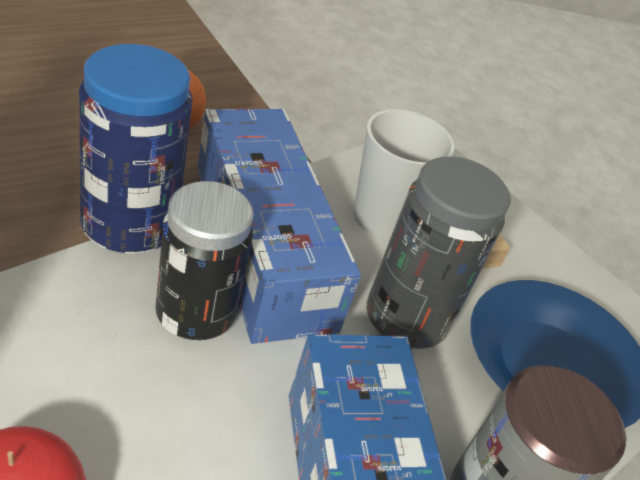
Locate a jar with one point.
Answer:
(203,259)

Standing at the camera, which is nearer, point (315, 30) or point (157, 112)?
point (157, 112)

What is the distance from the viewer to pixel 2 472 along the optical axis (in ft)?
1.271

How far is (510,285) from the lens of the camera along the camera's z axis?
25.38 inches

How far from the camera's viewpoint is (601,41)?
279.4cm

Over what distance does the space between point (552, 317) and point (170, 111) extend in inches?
14.30

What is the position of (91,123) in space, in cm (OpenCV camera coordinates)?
(-15.9, -8.1, 52.4)

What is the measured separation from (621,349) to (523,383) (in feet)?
0.714

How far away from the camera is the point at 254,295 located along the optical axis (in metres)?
0.548

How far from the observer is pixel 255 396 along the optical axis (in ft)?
1.754

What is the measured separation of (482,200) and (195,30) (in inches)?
19.57

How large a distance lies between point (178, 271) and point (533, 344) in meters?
0.303

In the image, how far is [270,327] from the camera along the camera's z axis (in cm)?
55.8

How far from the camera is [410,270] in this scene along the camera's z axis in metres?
0.543

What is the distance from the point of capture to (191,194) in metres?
0.507

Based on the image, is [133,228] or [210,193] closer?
[210,193]

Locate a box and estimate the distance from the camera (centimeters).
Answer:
(287,226), 56.6 centimeters

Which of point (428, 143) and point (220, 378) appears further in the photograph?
point (428, 143)

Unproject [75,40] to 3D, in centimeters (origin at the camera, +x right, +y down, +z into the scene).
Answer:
(-26.4, -21.5, 81.1)
